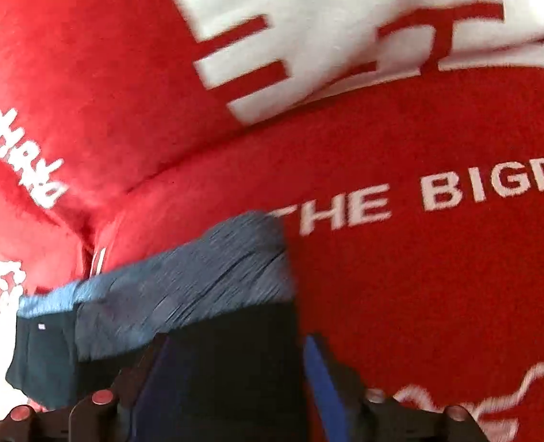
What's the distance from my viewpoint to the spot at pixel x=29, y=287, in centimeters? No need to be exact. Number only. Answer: 48
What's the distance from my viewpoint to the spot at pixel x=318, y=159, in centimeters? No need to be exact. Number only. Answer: 22
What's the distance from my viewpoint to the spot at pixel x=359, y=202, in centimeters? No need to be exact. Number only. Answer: 19
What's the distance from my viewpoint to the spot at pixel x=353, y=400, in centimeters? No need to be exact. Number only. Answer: 7
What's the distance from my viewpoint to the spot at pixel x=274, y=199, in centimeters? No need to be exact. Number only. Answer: 22
